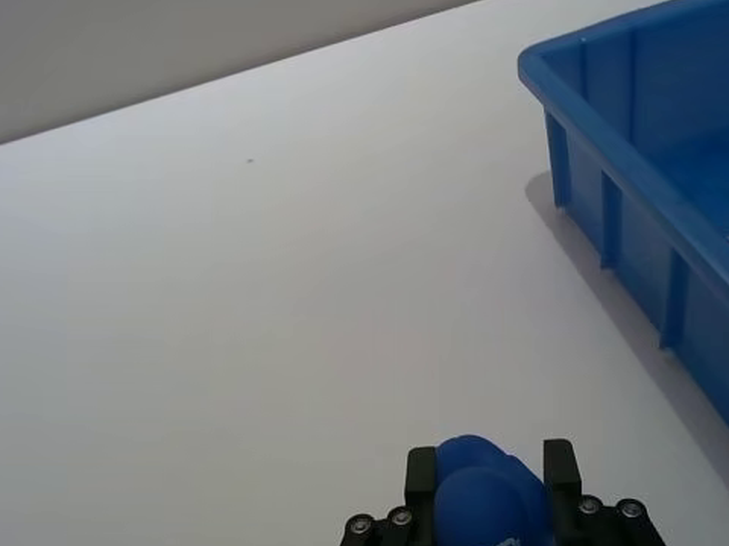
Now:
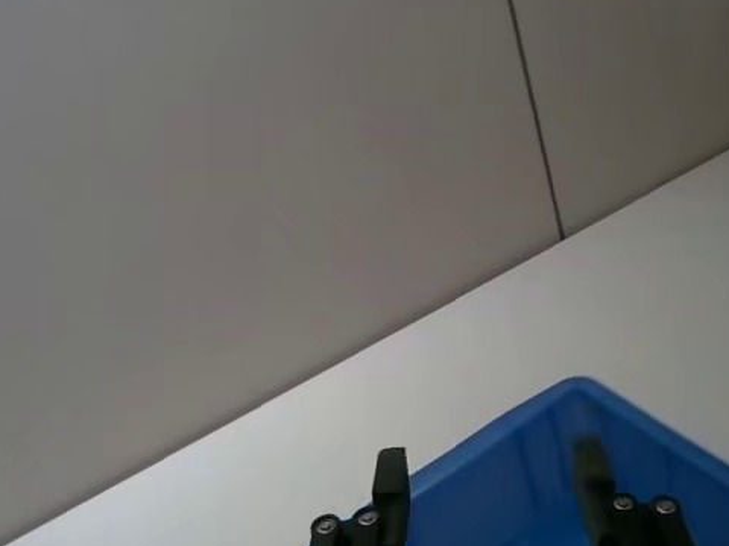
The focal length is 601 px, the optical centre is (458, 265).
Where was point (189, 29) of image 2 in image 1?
out of view
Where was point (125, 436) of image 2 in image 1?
[302, 2]
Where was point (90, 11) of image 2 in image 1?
out of view
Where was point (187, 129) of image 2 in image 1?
out of view
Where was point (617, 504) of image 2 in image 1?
on the gripper
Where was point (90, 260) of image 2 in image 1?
out of view
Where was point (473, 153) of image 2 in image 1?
out of view
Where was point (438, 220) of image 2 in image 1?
out of view
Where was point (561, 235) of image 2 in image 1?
out of view
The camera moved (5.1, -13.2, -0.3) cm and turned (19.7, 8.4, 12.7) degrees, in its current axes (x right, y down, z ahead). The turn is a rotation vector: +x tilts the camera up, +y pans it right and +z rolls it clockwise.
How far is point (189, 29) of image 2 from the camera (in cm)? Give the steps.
Same point in image 1: out of view, so can't triangulate
Estimated depth ≈ 40.8 cm
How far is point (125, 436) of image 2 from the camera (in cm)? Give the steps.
Same point in image 1: (302, 2)
Lens distortion: small
With the camera's turn undone = (302, 2) rotated by (-19.7, -8.4, -12.7) degrees = (188, 263)
Parallax in y = 263 - 436 = -173 px
Pixels from centre = 263 - 265 = -2 px
Depth = (focal length * move down - pixels from centre * move ahead) / parallax = (601 * (-13.2) - (-2) * (-0.3)) / (-173) = (-7933.2 - 0.6) / (-173) = -7933.8 / (-173) = 45.9 cm
